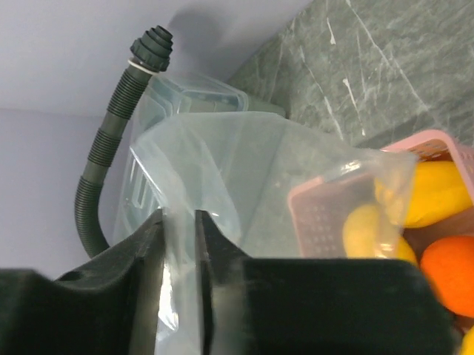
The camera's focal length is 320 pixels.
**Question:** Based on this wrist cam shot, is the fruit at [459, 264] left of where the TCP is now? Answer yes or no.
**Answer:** No.

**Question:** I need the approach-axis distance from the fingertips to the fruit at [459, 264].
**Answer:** Approximately 47 mm.

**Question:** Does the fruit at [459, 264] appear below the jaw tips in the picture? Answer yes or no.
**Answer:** Yes.

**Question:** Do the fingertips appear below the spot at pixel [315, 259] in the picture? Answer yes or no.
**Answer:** No.

